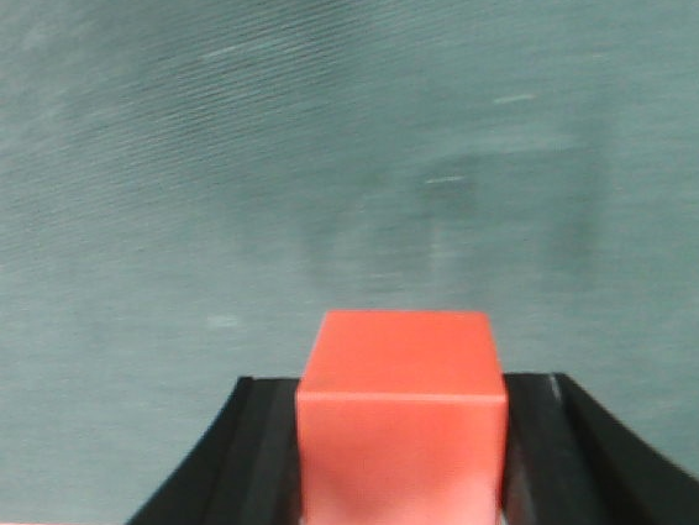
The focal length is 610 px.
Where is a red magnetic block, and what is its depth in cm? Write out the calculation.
Position in the image: (401, 398)
Endpoints: (297, 438), (504, 439)
Apparent span = √((504 - 297)² + (439 - 438)²) = 207 px
Real span ≈ 3.3 cm
Depth = focal length · real span / apparent span = 610 · 3.3 / 207 = 9.7 cm
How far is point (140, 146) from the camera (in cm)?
16.5
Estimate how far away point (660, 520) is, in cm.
7.0
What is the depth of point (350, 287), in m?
0.178
